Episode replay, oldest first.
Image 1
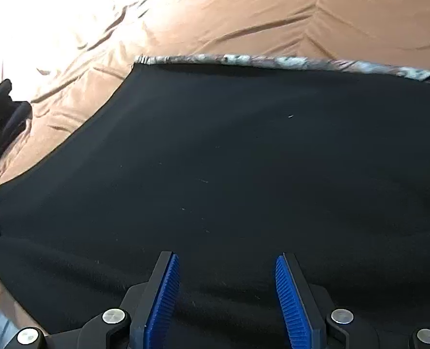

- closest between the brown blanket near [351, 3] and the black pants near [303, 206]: the black pants
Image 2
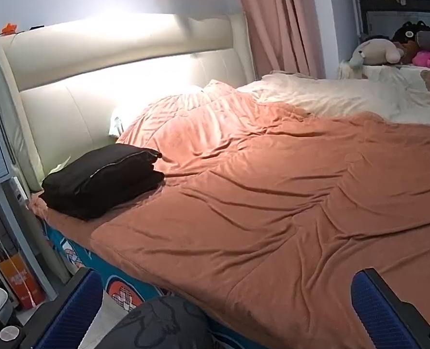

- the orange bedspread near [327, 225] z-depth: 45.5 cm
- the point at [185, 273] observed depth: 42.2 cm
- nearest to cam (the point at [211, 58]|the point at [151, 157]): the point at [151, 157]
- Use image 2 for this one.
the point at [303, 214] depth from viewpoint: 50.0 cm
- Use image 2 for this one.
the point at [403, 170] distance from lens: 54.6 cm
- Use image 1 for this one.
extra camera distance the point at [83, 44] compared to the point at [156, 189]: 35.7 cm
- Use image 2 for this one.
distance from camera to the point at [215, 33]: 167.0 cm
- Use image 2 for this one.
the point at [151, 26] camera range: 134.5 cm
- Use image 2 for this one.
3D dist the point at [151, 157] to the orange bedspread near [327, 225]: 48.1 cm
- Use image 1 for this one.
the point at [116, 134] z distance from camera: 33.3 cm
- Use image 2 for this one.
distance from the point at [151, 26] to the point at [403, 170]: 127.0 cm
